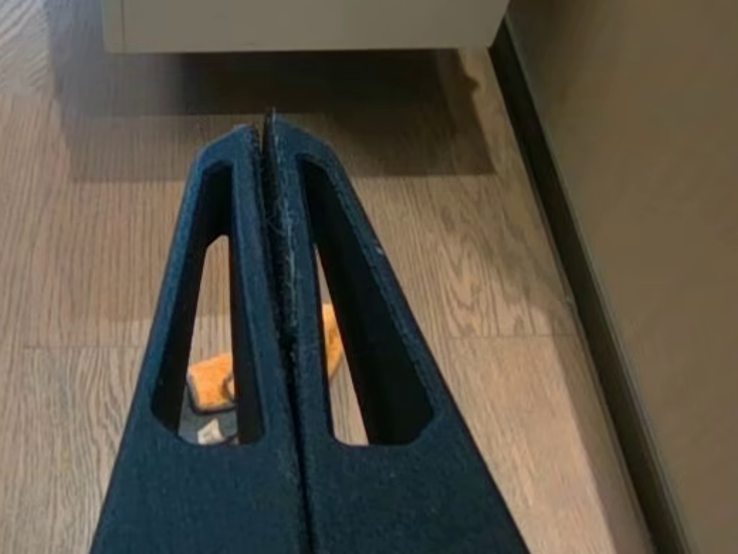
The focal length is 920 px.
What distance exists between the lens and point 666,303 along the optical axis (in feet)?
2.50

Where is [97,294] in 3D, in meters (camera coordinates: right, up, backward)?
(-0.250, -0.017, -0.812)

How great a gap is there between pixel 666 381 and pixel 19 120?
650 millimetres

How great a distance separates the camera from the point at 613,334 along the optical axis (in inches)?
32.84

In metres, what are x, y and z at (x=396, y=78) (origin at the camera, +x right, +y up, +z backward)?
(0.027, 0.223, -1.034)

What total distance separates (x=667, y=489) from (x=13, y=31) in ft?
2.58

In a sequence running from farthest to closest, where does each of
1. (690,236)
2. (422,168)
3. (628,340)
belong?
1. (422,168)
2. (628,340)
3. (690,236)

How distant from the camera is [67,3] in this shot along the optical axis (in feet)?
3.29

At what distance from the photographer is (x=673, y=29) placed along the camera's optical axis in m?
0.73

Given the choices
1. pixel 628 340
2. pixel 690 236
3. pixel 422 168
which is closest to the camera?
pixel 690 236

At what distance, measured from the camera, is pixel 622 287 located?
822 mm

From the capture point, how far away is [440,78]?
104.6 centimetres

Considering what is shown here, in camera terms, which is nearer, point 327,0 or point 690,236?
point 690,236

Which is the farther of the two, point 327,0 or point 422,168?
point 422,168

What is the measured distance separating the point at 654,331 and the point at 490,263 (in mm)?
181

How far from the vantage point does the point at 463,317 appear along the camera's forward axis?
2.874ft

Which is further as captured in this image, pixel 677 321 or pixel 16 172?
pixel 16 172

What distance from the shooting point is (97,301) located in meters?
0.81

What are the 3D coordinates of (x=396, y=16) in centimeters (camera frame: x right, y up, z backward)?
(2.3, 24.5, -85.8)

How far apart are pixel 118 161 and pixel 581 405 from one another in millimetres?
488

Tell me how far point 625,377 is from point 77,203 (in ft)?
1.69

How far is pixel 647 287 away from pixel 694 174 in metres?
0.11

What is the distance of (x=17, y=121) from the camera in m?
0.90
